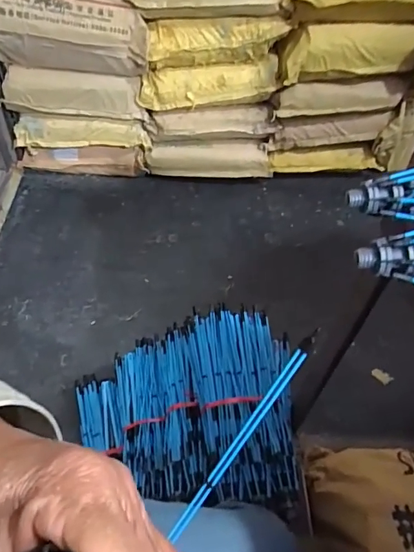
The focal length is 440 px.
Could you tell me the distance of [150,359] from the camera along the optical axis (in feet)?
2.816

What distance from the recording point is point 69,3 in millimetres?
1045

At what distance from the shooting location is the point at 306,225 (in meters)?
1.367

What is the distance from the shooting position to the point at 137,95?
1264 millimetres

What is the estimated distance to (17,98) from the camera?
4.005 feet

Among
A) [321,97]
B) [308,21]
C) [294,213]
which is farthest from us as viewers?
[294,213]

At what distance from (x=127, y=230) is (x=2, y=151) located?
48.5 centimetres

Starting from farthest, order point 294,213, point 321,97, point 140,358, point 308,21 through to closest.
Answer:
point 294,213, point 321,97, point 308,21, point 140,358

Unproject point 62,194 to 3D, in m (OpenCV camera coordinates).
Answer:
(-0.479, -0.271, 1.409)

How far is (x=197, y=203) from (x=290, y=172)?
32.6 centimetres

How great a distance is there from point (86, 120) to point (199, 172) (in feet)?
1.270

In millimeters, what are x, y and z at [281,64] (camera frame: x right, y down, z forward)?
(208, -588, 1191)

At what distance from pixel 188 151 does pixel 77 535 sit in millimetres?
1338

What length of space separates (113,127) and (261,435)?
1.008 meters

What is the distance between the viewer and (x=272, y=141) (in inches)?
53.32

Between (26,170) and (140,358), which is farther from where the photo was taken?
(26,170)

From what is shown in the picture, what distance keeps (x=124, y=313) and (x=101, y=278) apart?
0.482ft

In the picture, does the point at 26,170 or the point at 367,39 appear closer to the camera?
the point at 367,39

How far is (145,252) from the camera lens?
4.190 feet

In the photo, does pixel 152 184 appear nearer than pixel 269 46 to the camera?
No

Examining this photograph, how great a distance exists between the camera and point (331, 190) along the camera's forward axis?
1.429m

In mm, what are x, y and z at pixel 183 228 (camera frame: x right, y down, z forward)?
(-73, -148, 1345)

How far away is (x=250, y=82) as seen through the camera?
1.218 m
